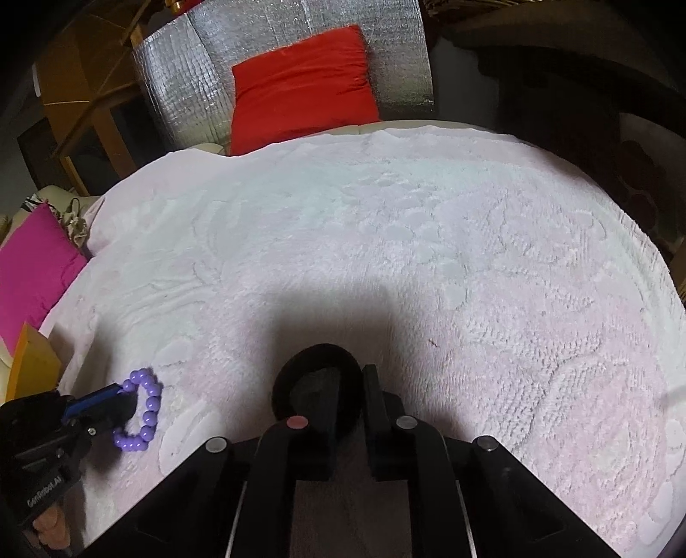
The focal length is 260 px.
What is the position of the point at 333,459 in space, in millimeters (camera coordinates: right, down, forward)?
(-4, 48, 70)

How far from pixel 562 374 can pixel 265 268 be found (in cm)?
19.4

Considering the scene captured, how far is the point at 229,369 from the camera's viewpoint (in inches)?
5.25

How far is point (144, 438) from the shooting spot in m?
0.106

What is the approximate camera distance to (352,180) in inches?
9.37

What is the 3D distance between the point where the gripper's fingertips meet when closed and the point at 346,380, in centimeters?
1.2

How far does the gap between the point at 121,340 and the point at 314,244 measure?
18.8 centimetres

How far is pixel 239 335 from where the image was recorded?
14.6 cm

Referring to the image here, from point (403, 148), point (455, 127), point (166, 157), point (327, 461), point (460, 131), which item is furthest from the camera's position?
point (166, 157)

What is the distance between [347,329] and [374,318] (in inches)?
0.62

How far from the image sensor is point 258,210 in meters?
0.239

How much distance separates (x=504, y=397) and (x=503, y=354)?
0.88 inches

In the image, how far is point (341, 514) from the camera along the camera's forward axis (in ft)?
0.269

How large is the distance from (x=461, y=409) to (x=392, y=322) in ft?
0.186

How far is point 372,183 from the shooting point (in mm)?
227

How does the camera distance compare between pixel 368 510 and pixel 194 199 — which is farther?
pixel 194 199

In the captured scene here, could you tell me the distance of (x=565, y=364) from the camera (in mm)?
97

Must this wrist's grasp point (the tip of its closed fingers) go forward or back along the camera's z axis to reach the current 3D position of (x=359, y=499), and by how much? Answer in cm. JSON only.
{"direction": "back", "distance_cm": 4.4}

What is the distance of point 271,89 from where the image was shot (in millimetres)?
516

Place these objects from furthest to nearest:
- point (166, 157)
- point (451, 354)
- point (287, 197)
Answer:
point (166, 157)
point (287, 197)
point (451, 354)

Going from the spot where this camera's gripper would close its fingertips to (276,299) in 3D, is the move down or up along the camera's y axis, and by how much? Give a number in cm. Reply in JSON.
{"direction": "up", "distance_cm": 3.8}

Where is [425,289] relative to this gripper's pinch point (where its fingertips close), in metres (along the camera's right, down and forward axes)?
(0.043, -0.043, 0.015)

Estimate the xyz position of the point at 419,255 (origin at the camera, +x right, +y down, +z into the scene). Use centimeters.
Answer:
(4.6, -2.9, 16.0)

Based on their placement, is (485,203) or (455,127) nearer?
(485,203)

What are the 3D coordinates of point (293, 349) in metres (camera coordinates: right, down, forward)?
(-0.028, 0.025, 0.136)

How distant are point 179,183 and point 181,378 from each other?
456 mm
